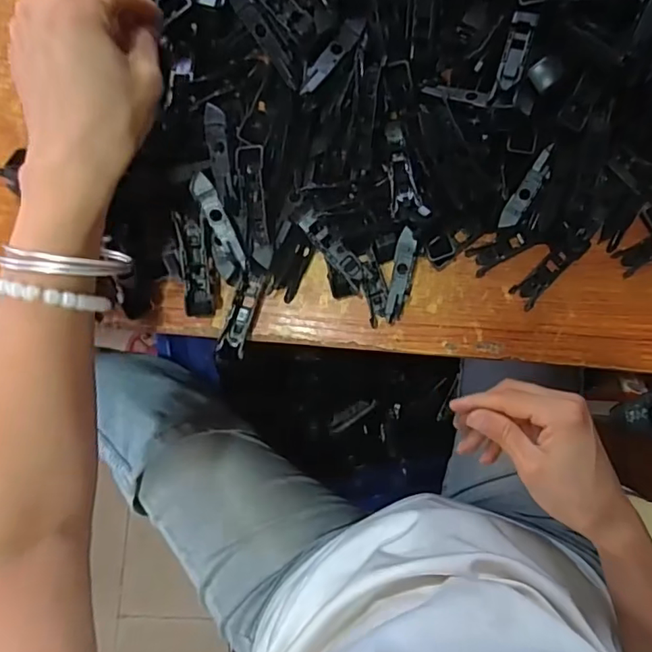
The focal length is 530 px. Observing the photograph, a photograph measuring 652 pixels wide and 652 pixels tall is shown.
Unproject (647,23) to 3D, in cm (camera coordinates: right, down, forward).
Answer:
(20.2, -18.9, 30.5)

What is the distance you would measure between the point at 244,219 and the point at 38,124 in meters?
0.118

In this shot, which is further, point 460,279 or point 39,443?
point 460,279

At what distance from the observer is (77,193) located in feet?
0.968

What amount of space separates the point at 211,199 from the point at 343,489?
53.2cm

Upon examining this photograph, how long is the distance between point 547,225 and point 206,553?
40.2cm

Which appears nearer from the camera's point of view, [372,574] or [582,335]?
[372,574]

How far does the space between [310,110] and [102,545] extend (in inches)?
34.01

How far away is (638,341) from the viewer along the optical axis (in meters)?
0.366

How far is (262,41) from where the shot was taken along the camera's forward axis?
349 millimetres

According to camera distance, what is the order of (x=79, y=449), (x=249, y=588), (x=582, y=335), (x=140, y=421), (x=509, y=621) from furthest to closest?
(x=140, y=421) > (x=249, y=588) > (x=582, y=335) > (x=79, y=449) > (x=509, y=621)

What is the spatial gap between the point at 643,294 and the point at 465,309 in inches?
5.41

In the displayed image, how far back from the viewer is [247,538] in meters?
0.485

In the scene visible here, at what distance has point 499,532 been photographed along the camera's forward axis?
0.373 metres

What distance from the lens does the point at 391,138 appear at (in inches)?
14.60

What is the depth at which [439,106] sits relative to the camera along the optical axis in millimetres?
338

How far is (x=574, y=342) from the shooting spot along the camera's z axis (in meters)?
0.368

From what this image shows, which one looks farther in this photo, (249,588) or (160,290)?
(249,588)

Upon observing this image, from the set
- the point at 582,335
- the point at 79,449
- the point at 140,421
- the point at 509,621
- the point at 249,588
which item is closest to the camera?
the point at 509,621

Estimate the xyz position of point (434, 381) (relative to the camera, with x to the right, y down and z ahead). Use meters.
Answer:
(0.171, 0.086, 0.788)

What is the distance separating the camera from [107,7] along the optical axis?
295 mm

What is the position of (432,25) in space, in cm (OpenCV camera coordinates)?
(7.1, -19.1, 33.5)

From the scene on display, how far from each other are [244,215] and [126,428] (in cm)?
28.2
